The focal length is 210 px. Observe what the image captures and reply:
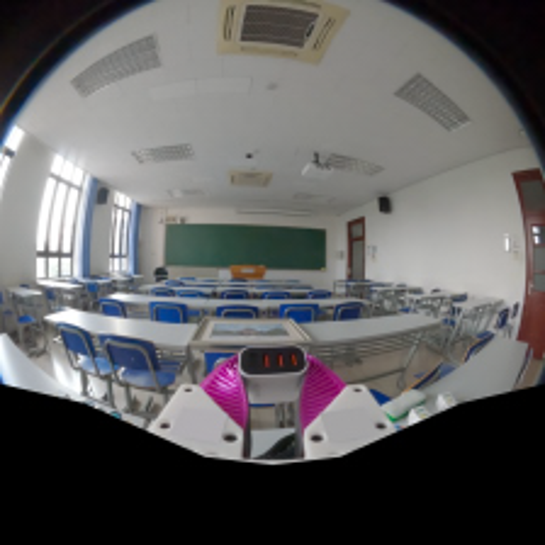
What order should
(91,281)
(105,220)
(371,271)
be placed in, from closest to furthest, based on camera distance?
1. (91,281)
2. (105,220)
3. (371,271)

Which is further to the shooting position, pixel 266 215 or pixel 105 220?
pixel 266 215

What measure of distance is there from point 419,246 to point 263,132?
3826mm

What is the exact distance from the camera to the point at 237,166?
3.794 metres

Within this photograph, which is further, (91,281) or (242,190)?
(242,190)

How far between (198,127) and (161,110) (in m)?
0.672

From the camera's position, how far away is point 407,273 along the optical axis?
4.197m

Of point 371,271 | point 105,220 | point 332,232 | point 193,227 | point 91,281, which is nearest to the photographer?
point 91,281

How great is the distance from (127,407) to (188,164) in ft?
13.013

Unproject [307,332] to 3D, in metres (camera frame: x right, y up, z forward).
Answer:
(0.210, -0.364, 1.238)

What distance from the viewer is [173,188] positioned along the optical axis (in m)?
4.754

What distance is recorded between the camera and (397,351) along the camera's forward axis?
251.8 cm

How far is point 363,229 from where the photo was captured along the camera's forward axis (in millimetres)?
6016

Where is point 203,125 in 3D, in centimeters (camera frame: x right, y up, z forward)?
(-94.8, 199.2, 227.1)

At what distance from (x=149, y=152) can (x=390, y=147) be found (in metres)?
3.966

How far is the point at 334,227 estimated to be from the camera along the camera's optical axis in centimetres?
758.0

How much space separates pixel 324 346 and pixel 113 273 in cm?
600.8

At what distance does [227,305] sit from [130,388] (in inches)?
45.17

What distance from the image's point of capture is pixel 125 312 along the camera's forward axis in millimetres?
1653

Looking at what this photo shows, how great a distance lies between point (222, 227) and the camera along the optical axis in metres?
6.902

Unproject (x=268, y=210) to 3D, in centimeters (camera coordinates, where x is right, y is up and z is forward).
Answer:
(-13.8, 211.4, 716.5)

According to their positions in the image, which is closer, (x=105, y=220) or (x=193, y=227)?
(x=105, y=220)

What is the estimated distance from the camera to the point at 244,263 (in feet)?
23.134
